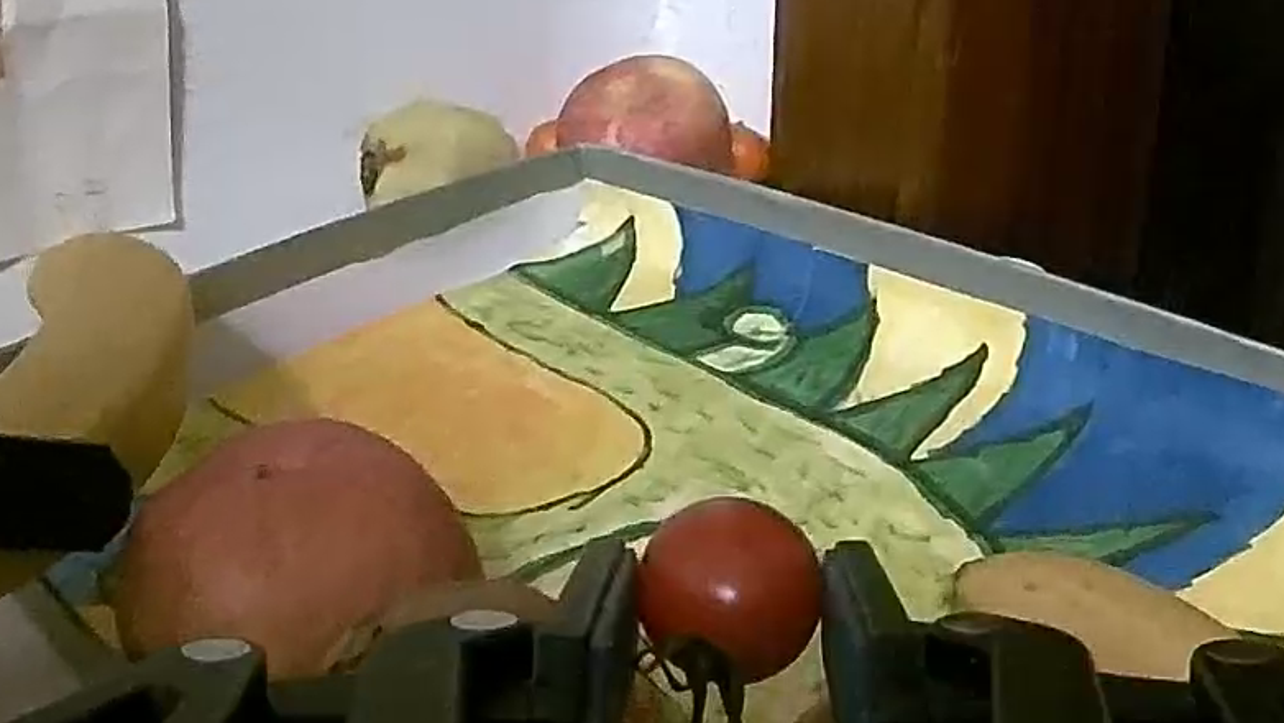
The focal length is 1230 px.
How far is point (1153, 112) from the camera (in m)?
0.606
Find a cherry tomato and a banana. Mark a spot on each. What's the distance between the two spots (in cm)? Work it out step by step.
Cherry tomato: at (728, 572), depth ≈ 13.2 cm
Banana: at (99, 373), depth ≈ 21.1 cm
Difference in the image plane ≈ 12.0 cm
Depth difference = 21.1 - 13.2 = 7.9 cm
Total distance = √(difference in the image plane² + depth difference²) = √(12.0² + 7.9²) = 14.4 cm
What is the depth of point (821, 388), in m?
0.352
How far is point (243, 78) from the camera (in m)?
0.396
